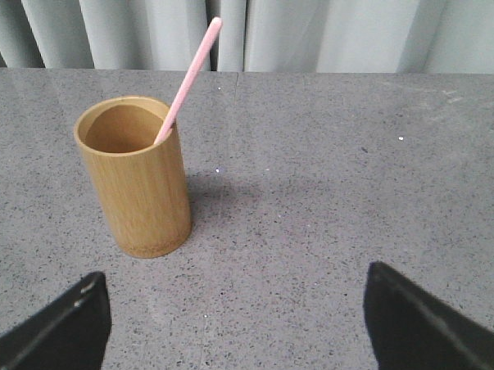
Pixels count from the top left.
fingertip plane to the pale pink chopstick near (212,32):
17.5 centimeters
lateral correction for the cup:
left
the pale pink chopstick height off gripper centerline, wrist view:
up 7.3 centimeters
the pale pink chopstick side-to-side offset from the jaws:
left 1.8 centimeters
